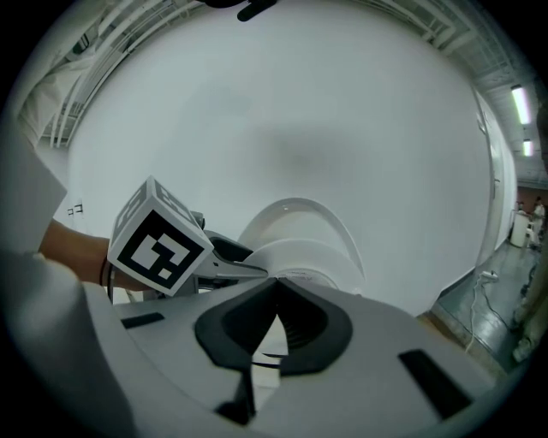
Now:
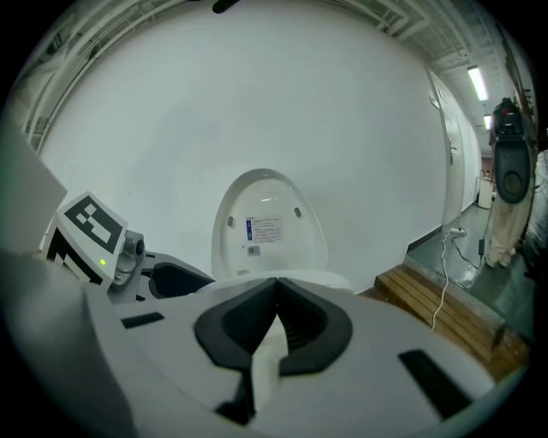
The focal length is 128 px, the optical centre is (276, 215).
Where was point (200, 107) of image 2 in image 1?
[229, 109]
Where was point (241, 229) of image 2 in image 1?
hidden
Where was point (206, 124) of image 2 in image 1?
[235, 130]
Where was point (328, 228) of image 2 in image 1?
[367, 275]
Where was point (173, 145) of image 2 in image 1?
[193, 153]
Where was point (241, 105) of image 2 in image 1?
[280, 110]
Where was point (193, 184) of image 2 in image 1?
[212, 203]
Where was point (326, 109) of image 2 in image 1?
[384, 126]
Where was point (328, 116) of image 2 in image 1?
[386, 136]
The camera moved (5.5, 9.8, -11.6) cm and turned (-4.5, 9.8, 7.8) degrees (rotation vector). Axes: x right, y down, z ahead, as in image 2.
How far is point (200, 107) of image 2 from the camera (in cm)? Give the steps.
In image 1: (229, 109)
Lens distortion: too large to triangulate
Estimated depth ≈ 41.7 cm
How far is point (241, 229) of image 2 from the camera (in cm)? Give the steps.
In image 1: hidden, so can't triangulate
Estimated depth ≈ 49.1 cm
